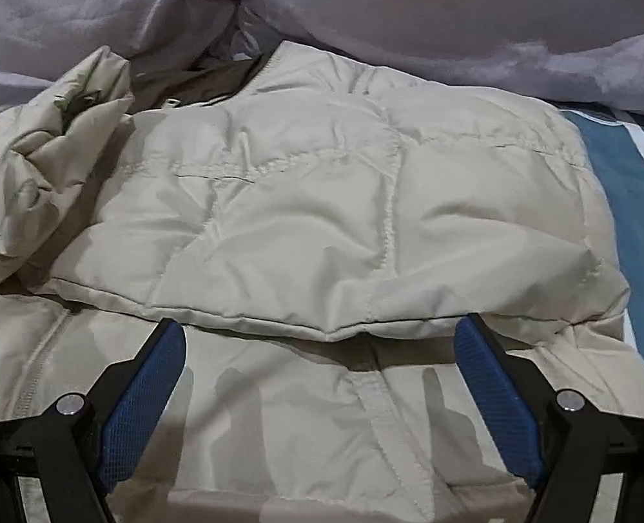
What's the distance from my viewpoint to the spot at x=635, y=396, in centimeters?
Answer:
The camera is 12.4 cm from the spot at x=635, y=396.
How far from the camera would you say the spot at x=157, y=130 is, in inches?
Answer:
Estimated at 9.1 in.
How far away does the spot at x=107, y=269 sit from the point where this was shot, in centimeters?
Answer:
It's roughly 16.1 cm from the lens.
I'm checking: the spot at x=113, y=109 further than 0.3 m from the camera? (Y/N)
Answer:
N.
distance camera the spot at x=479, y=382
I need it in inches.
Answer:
I'd estimate 3.8 in.
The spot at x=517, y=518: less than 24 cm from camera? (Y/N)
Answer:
Y.
